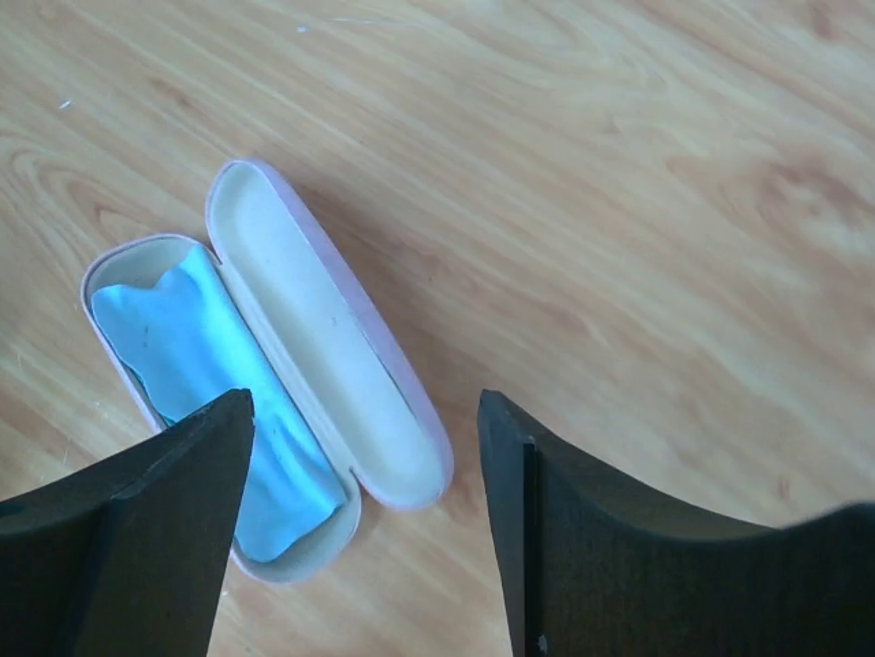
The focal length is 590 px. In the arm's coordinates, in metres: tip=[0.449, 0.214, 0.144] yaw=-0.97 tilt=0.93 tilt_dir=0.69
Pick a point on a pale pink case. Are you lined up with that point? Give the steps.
Pale pink case: at (317, 327)
Where the gripper would land if it went straight down: (407, 384)
Error right in the image: about -0.037 m
Error up in the image: about 0.025 m
Image right, in the arm's axes = (cos(yaw), sin(yaw)) = (cos(-0.97), sin(-0.97)) = (0.565, -0.825)
Image up, in the arm's axes = (-sin(yaw), cos(yaw)) = (0.825, 0.565)
Move = error right * image right + error up * image up = -0.037 * (0.565, -0.825) + 0.025 * (0.825, 0.565) = (0.000, 0.045) m
Target = tip + move = (0.449, 0.214) + (0.000, 0.045) = (0.449, 0.259) m
Distance to move = sqrt(0.000^2 + 0.045^2) = 0.045 m
Lined up (within 0.02 m)? 0.045 >= 0.02, so no
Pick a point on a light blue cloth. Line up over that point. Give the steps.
Light blue cloth: at (172, 327)
Where the gripper would land if it went straight down: (407, 384)
Error right in the image: about -0.102 m
Error up in the image: about 0.026 m
Image right, in the arm's axes = (cos(yaw), sin(yaw)) = (cos(-0.97), sin(-0.97)) = (0.565, -0.825)
Image up, in the arm's axes = (-sin(yaw), cos(yaw)) = (0.825, 0.565)
Move = error right * image right + error up * image up = -0.102 * (0.565, -0.825) + 0.026 * (0.825, 0.565) = (-0.036, 0.099) m
Target = tip + move = (0.449, 0.214) + (-0.036, 0.099) = (0.413, 0.313) m
Distance to move = sqrt((-0.036)^2 + 0.099^2) = 0.105 m
Already lined up (within 0.02 m)? 0.105 >= 0.02, so no
